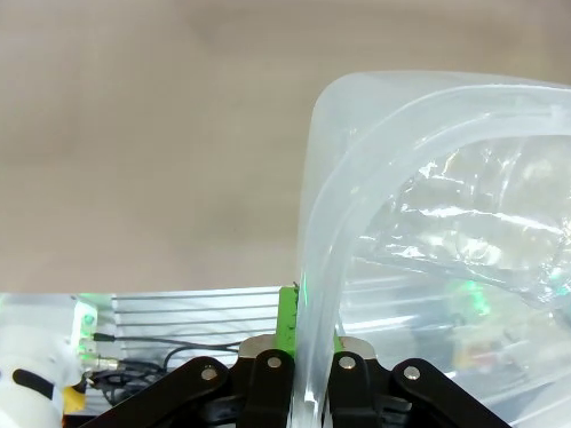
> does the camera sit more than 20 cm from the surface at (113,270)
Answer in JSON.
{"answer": true}
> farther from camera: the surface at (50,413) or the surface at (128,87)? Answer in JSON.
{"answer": "surface at (50,413)"}
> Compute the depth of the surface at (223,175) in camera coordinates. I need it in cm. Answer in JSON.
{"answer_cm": 37.4}
